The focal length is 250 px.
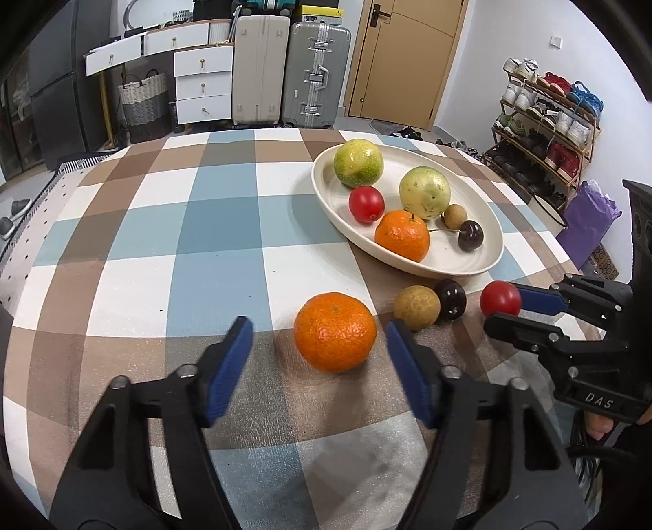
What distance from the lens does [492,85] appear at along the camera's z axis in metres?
1.411

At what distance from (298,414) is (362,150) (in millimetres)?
240

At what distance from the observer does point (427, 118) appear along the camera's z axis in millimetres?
2234

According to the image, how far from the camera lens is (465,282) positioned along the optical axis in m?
0.213

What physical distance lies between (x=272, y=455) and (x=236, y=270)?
133 mm

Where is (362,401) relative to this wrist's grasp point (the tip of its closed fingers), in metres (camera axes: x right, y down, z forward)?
(0.027, 0.054, 0.003)

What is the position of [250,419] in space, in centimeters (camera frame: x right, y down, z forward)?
(-3.9, 9.2, 11.7)

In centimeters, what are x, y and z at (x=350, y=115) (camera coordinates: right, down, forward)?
(30.4, -135.4, 213.8)

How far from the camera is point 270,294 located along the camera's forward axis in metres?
0.176

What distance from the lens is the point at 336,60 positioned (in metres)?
1.227

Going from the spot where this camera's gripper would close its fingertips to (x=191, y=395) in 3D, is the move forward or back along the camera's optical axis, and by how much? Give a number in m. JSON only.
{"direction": "back", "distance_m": 0.068}

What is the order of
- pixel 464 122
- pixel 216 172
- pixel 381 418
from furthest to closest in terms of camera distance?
pixel 464 122 → pixel 216 172 → pixel 381 418

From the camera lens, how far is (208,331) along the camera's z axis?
0.487ft

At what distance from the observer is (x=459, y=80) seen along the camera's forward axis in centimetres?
177.7

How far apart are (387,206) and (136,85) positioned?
1.852m

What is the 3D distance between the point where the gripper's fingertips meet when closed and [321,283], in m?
0.061

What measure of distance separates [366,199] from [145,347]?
0.704 feet

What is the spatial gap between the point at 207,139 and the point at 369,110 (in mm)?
2265

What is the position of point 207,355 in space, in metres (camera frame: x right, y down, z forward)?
(-0.041, 0.037, 0.081)

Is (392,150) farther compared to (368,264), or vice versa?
(392,150)

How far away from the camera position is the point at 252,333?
0.112 m

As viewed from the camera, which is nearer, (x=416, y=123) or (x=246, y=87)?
(x=246, y=87)

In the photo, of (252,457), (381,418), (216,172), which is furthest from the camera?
(216,172)

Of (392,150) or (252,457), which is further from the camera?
(392,150)

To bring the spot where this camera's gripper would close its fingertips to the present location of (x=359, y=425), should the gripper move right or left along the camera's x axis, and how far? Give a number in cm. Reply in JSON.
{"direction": "right", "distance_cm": 2.4}

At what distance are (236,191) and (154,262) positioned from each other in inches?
4.62

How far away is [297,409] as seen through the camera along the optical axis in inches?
4.93
